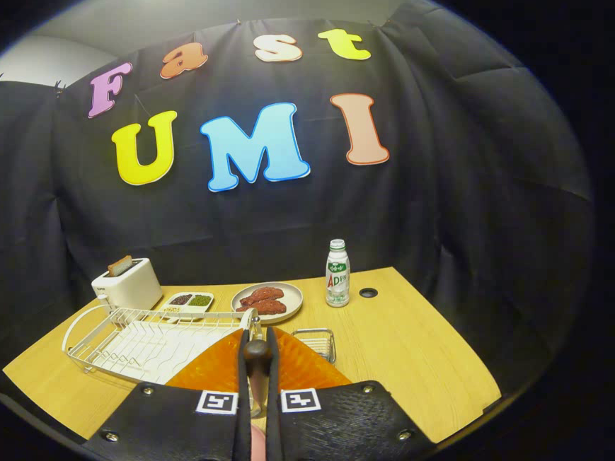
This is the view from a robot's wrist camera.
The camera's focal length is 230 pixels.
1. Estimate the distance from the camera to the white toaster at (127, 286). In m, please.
around 0.458 meters
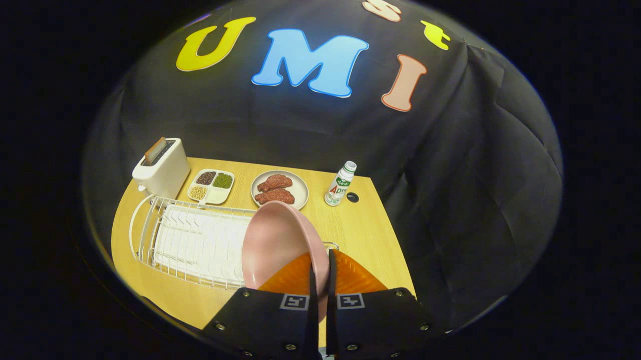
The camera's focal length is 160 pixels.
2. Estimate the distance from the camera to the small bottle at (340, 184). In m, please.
around 0.504 meters
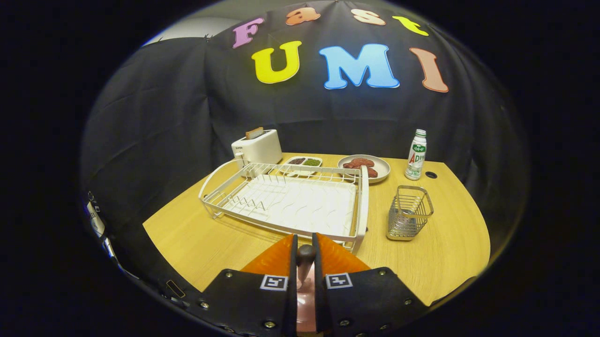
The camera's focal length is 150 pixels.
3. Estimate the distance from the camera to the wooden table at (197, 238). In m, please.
around 0.295 meters
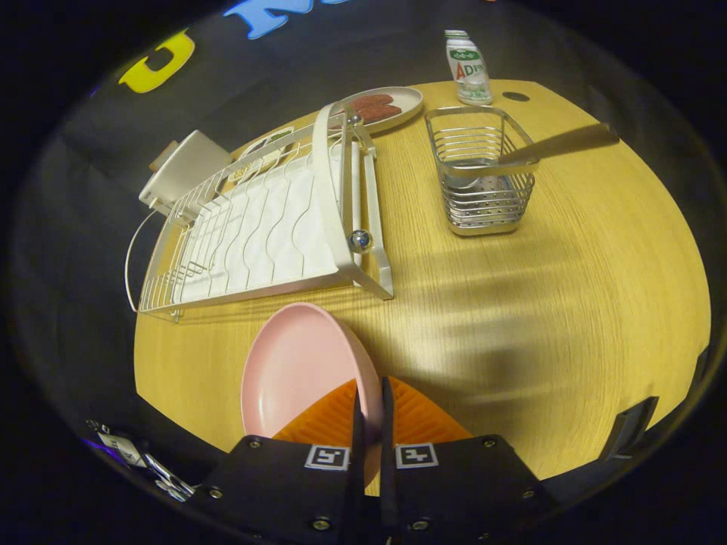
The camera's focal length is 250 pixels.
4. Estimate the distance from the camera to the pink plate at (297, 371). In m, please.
around 0.197 meters
